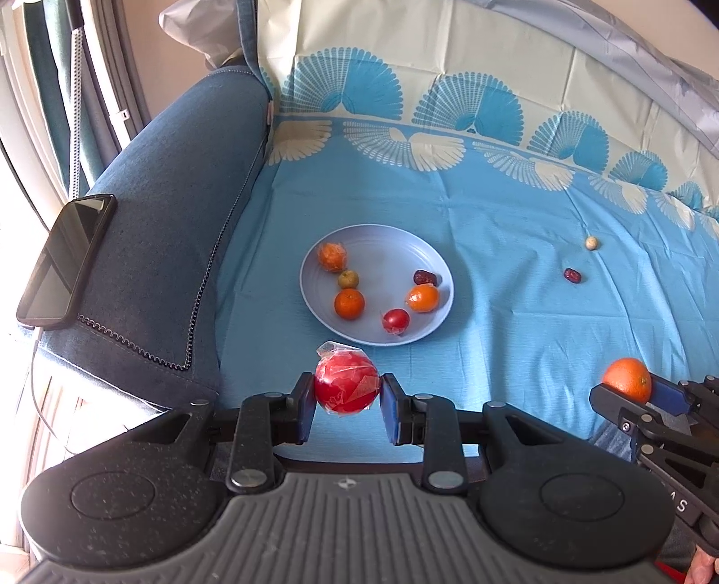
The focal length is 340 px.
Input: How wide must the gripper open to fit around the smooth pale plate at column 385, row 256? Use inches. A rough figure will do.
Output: I'd say 8 inches.
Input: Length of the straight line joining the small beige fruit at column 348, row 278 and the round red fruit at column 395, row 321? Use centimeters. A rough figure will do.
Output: roughly 8 centimeters
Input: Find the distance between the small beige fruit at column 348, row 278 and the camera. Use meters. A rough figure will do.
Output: About 0.42 meters from the camera.
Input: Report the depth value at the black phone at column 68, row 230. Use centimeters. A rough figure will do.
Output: About 25 centimeters from the camera.
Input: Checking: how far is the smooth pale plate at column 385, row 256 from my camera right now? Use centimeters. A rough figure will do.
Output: Roughly 47 centimeters.
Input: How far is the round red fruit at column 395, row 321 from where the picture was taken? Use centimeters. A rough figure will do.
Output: The round red fruit at column 395, row 321 sits about 39 centimeters away.
